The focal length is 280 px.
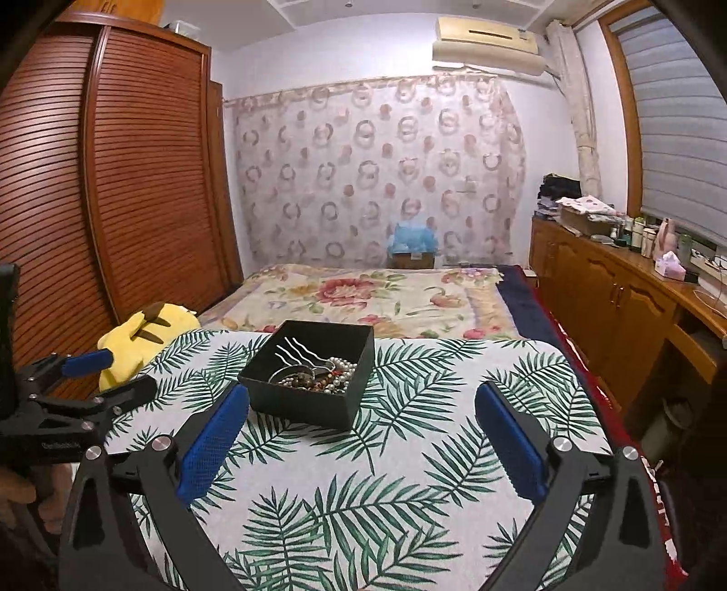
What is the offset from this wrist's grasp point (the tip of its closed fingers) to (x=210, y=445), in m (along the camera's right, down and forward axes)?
(-0.054, 0.012, -0.052)

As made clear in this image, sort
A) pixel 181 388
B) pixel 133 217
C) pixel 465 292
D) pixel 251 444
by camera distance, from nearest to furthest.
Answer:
pixel 251 444 < pixel 181 388 < pixel 133 217 < pixel 465 292

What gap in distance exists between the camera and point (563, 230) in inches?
56.10

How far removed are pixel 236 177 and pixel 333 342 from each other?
227.2cm

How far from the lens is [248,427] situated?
0.283 meters

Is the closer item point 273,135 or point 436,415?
point 436,415

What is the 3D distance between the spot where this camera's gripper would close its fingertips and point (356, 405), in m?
0.180

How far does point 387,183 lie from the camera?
196.8cm

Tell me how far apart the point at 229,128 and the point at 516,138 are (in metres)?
2.328

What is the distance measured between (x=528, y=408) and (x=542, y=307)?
3.080ft

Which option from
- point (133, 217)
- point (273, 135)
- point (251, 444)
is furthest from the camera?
point (273, 135)

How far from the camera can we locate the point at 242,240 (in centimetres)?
225.3

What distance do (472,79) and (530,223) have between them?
4.069 ft

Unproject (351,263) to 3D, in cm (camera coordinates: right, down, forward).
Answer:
(-9.2, -35.0, 227.4)

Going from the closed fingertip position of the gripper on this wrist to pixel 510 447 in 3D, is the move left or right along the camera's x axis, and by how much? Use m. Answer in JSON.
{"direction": "right", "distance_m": 0.049}

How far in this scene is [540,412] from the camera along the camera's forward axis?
25.9 centimetres

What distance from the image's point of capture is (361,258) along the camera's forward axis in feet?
7.375

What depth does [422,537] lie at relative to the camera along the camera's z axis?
0.164m

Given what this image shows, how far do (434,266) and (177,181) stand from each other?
1858 millimetres

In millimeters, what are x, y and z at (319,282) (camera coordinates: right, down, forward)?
(-220, -121, 1416)

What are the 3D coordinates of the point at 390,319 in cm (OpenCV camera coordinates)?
(10.6, 4.9, 104.5)

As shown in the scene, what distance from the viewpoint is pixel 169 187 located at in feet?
2.975

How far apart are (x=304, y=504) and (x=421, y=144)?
216.6 centimetres

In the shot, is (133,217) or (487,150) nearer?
(133,217)

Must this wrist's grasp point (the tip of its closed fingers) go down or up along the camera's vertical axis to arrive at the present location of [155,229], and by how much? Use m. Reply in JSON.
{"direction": "up", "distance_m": 0.345}

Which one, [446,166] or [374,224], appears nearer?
[446,166]

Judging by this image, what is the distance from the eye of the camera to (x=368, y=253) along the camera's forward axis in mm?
2227
